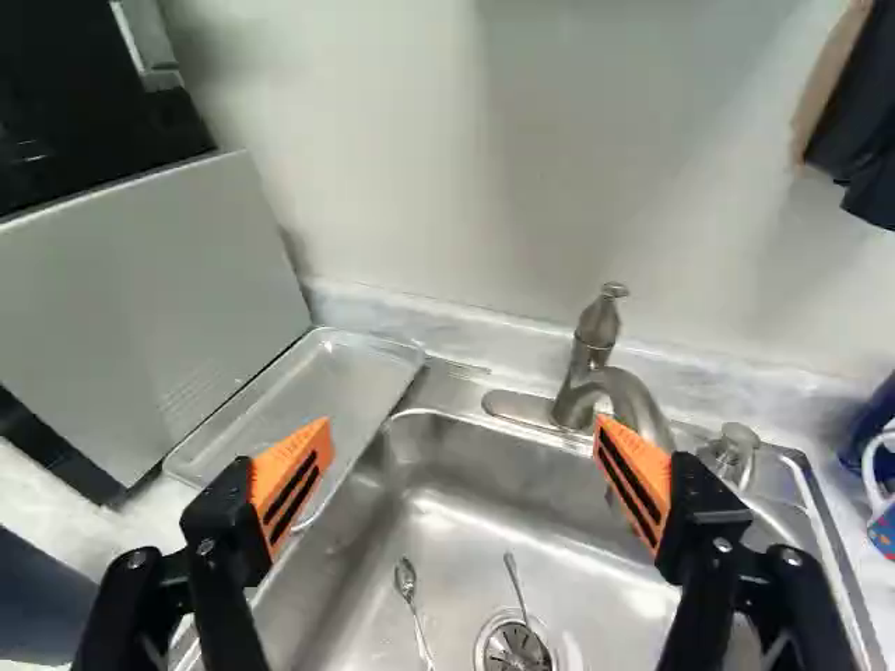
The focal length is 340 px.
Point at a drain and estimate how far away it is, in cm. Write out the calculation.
Pixel: (508, 646)
Opposite edges: (477, 640), (544, 640)
Size in pixels = 544 - 477 = 67 px
Physical size: about 9.7 cm
Distance = focal length * physical size / size in pixels = 340 * 9.7 / 67 = 49.2 cm
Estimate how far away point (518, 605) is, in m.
0.511
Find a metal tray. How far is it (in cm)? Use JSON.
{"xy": [343, 376], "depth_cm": 57.5}
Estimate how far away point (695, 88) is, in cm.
31.5
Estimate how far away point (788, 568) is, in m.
0.096
